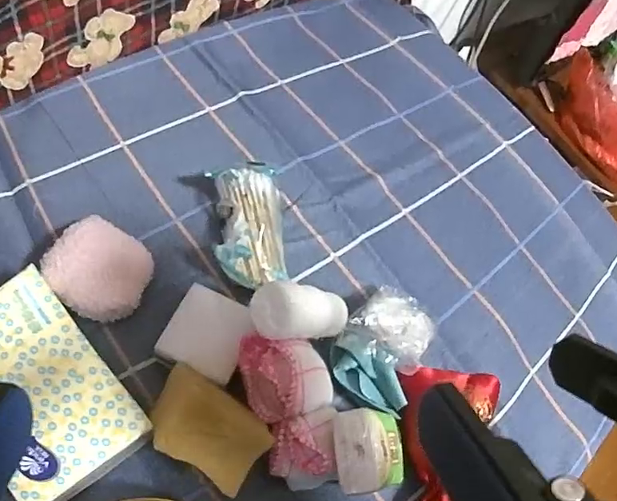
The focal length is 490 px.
quick q: the spot at [480, 391] under 28 inches from the cam? Answer yes or no. yes
From this vantage point, how far off is the spot at [435, 180]? Roughly is fine. about 18 inches
Compare the spot at [414, 103] with the spot at [540, 334]: which one is closer to the camera? the spot at [540, 334]
Nearer to camera: the spot at [342, 192], or the spot at [88, 257]? the spot at [88, 257]
Taking depth into account, what's the distance between the spot at [480, 391] and the spot at [414, 103]? Roughly is fine. about 13 inches
Give the depth of the spot at [201, 53] relative to the camera. Roughly is fine. about 19 inches
